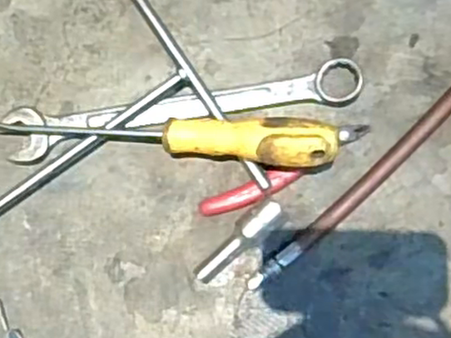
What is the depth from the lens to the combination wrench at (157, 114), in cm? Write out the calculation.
Edges: (0, 132), (363, 73)
Real size across the line of sight ≈ 26.7 cm
Size in the image = √((363 - 0)² + (132 - 73)²) = 368 px
Focal length ≈ 650 px
Depth = focal length · real size / size in the image = 650 · 26.7 / 368 = 47.2 cm
